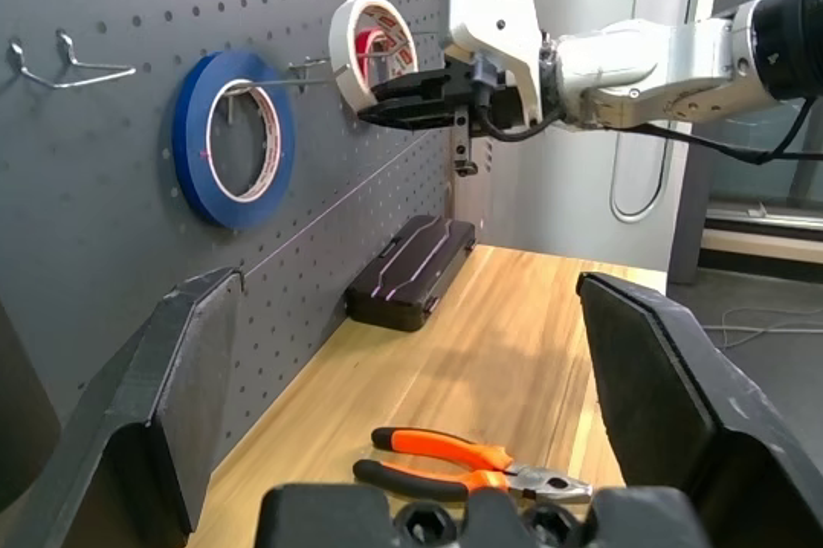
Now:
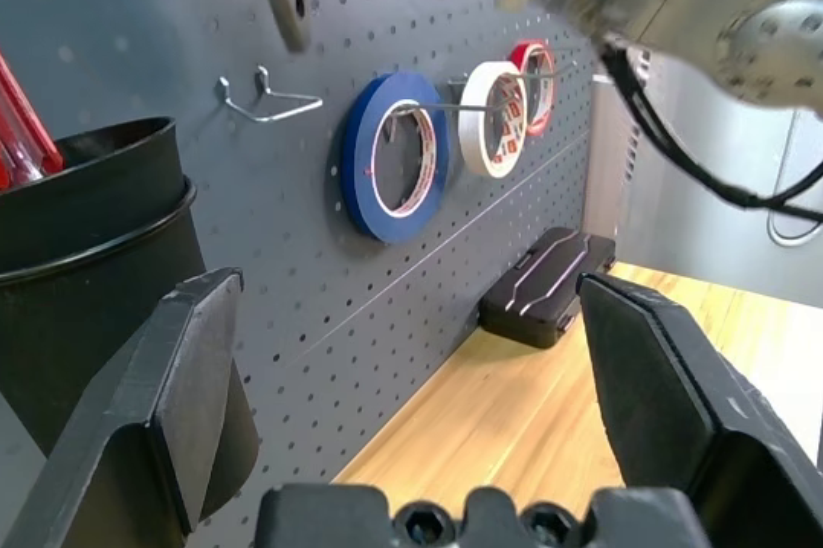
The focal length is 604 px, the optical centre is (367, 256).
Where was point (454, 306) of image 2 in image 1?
[318, 297]
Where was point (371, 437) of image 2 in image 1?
[239, 439]
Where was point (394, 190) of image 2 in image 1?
[239, 175]
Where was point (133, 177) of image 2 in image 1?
out of view
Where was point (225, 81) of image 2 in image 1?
[18, 48]
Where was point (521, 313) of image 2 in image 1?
[387, 299]
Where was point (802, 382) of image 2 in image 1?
hidden
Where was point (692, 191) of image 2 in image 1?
[544, 178]
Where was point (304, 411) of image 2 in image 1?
hidden
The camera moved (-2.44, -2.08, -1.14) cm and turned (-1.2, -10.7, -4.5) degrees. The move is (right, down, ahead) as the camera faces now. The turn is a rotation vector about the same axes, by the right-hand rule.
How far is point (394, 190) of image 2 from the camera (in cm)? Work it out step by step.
Same point in image 1: (239, 175)
Lens distortion: small
With the camera's turn undone = (239, 175) rotated by (1.2, 10.7, 4.5) degrees = (360, 159)
Parallax in x = 360 - 394 = -34 px
Pixels from centre = 360 - 367 = -7 px
Depth = (focal length × move right - pixels from centre × move ahead) / parallax = (604 × (-2.44) - (-7) × (-1.14)) / (-34) = (-1473.76 - 7.98) / (-34) = -1481.74 / (-34) = 43.6 cm
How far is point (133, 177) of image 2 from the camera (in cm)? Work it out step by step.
Same point in image 1: out of view, so can't triangulate
Depth ≈ 15.3 cm
